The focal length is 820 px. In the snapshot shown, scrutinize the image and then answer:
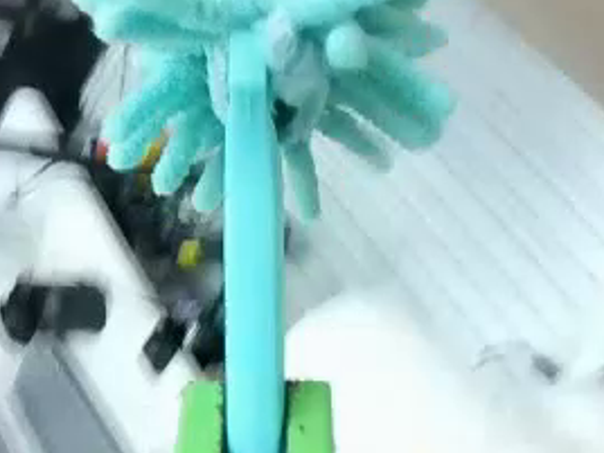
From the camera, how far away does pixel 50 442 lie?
1.036 metres

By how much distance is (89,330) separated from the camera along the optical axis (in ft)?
3.246

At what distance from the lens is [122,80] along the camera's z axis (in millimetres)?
1161

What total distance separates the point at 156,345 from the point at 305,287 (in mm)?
182

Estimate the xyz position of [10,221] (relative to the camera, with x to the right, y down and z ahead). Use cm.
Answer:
(-38.6, -0.7, 103.3)

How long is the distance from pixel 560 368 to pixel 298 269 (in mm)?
332

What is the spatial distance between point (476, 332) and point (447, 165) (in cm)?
16.8

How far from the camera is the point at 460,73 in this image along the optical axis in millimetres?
806

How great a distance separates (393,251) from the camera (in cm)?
84.5

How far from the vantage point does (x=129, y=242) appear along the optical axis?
1.071m

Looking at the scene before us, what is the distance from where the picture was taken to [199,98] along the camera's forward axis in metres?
0.167

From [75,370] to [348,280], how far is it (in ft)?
1.304

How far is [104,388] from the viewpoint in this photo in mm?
984

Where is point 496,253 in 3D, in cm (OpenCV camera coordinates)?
(18.7, 2.5, 76.3)

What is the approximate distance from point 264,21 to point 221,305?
0.759m

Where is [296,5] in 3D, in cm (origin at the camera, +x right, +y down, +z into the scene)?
(-0.1, -4.2, 15.1)

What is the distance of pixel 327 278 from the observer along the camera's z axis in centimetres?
89.7
